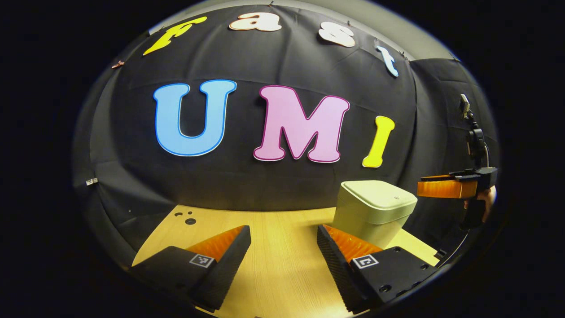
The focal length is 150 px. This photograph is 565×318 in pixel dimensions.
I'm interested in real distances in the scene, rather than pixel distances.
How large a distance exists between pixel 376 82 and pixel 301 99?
470mm

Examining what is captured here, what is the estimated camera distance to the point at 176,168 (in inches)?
17.73

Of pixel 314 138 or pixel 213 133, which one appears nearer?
pixel 213 133

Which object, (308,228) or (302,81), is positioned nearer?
(302,81)

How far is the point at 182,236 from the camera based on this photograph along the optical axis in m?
0.376

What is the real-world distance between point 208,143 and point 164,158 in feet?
0.676

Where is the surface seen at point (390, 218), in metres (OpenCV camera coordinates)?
(0.258, 0.158, 0.242)

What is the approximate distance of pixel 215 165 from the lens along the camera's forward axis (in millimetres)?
492

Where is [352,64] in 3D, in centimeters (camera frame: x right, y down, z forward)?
(31.9, -49.4, 46.5)

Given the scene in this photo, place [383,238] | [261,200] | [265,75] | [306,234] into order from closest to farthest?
[383,238]
[265,75]
[306,234]
[261,200]

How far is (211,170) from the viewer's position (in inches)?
19.54

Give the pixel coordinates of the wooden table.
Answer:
[273,267]

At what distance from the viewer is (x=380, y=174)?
72.4 centimetres

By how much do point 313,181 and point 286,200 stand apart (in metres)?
0.162

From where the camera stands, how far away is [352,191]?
13.71 inches

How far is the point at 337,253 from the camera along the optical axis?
78 mm

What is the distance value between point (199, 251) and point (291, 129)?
1.616 ft

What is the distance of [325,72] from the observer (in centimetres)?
46.0
